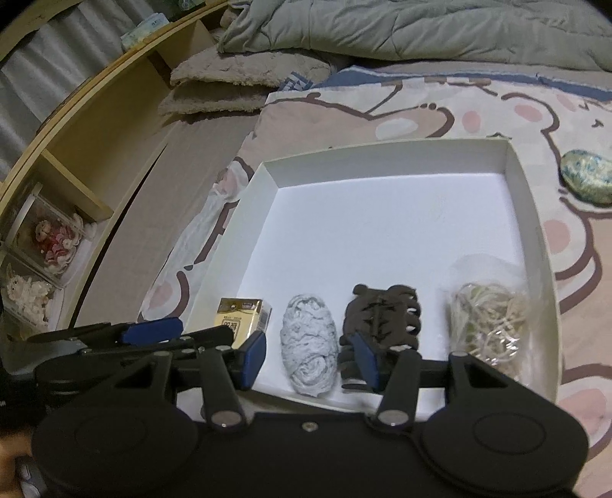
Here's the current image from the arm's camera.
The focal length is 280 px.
Prompt: Quick one: depth of the point at (x=448, y=214)? Answer in a sentence.
Response: It's 26.9 cm away.

Prompt: camera distance: the point at (x=345, y=303) less than the point at (x=103, y=333)? (Y/N)
Response: N.

Prompt: So how far away from us is the point at (x=471, y=149) in this picture? Tell me briefly.
Response: Roughly 26.0 cm.

Prompt: Using depth, how far is the point at (x=199, y=195) from the point at (x=345, y=303)? Tell me briefly.
Response: About 35.9 cm.

Prompt: Looking at this photo, what's the depth of the point at (x=199, y=195)? Tell me briefly.
Response: Looks like 47.9 cm.

Prompt: What's the distance to the point at (x=426, y=124) from the camera position? Tell me briefly.
Response: Roughly 35.0 cm.

Prompt: Please tell me the depth of the point at (x=358, y=324) as seen from the camera. Tell me briefly.
Response: 19.7 cm from the camera.

Prompt: Estimate, in the real 3D scene, the distance from the point at (x=358, y=324) to the point at (x=103, y=333). Answer in a sentence.
Response: I get 19.1 cm.

